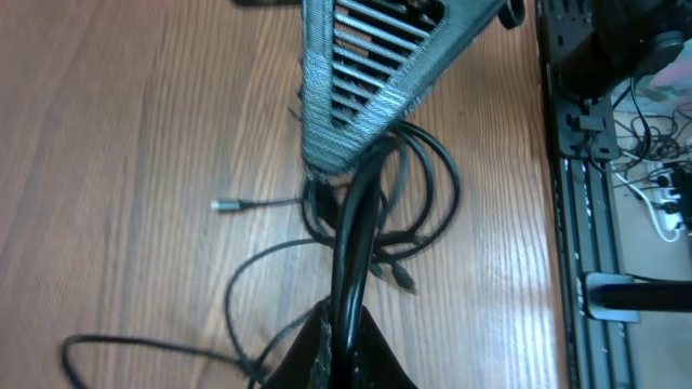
**Between the spot at pixel column 61, row 204 and the spot at pixel column 526, row 88, what's closest to the camera?**
The spot at pixel column 61, row 204.

**Camera-to-spot at pixel column 661, row 26 range?**
286 mm.

**How much distance separates the camera from the spot at pixel column 125, row 49?**
426 mm.

**need distance the spot at pixel column 526, row 88 to the spot at pixel column 661, row 26**
155 mm.

